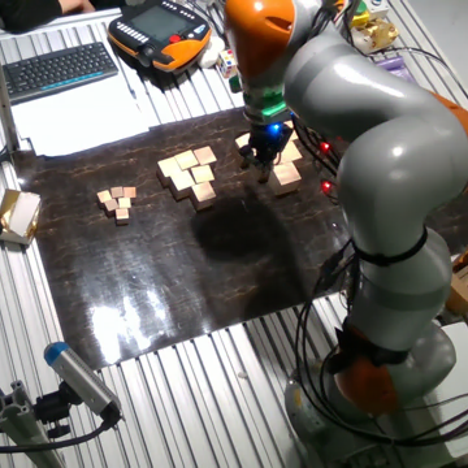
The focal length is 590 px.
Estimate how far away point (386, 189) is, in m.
0.757
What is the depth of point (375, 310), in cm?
91.2
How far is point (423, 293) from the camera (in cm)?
86.4
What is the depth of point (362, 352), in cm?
93.8
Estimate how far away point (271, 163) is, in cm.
132.5
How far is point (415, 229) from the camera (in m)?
0.803
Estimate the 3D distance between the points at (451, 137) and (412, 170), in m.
0.074
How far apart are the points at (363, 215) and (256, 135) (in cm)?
47.8
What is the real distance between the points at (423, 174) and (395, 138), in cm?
5.9
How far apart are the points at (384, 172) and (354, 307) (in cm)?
28.5
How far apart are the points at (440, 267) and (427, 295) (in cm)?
4.7
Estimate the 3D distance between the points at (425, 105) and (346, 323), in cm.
36.6
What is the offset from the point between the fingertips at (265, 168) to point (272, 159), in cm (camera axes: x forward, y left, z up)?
-3.2, -1.0, 1.7
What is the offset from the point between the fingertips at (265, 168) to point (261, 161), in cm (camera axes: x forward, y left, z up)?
-4.5, 1.5, 0.9
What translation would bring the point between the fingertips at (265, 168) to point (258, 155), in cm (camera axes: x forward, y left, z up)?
-4.1, 2.3, 2.4
